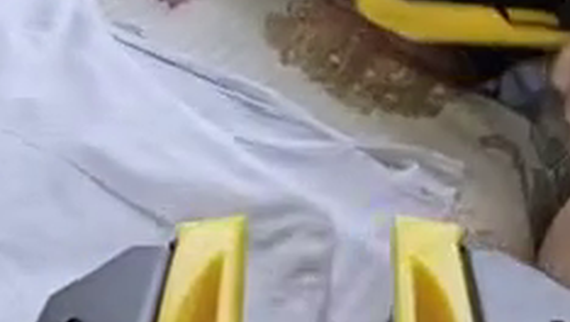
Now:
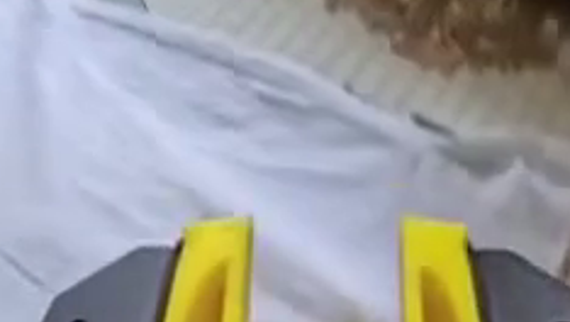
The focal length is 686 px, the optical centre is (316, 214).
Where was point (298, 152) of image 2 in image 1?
[269, 139]
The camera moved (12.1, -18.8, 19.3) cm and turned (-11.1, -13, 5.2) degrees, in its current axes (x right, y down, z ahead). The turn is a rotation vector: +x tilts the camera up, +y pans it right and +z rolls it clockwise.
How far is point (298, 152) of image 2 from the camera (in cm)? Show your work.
Match in image 1: (269, 139)
Lens distortion: small
Without the rotation = (269, 139) rotated by (11.1, 13, -5.2) degrees = (414, -4)
Parallax in y = -4 - 152 = -156 px
Pixels from centre = -4 - 214 = -218 px
Depth = (focal length × move down - pixels from centre × move ahead) / parallax = (686 × (-18.8) - (-218) × 19.3) / (-156) = (-12896.8 - (-4207.4)) / (-156) = -8689.4 / (-156) = 55.7 cm
